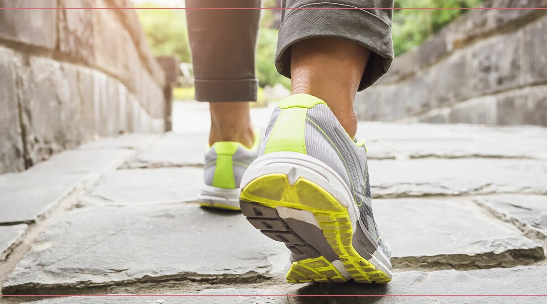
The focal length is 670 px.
The rolled pant cuff at [341, 29] sits 64.4 cm from the camera.
The mesh shoe upper at [338, 159] sits 63.3 cm from the camera.
The white midsole at [318, 177] sits 59.1 cm from the camera.
The surface at [295, 237] sits 62.5 cm from the camera.
The surface at [369, 247] sits 67.9 cm from the camera.
The surface at [319, 242] sits 62.5 cm from the camera.
The surface at [300, 27] is at a depth of 65.5 cm.
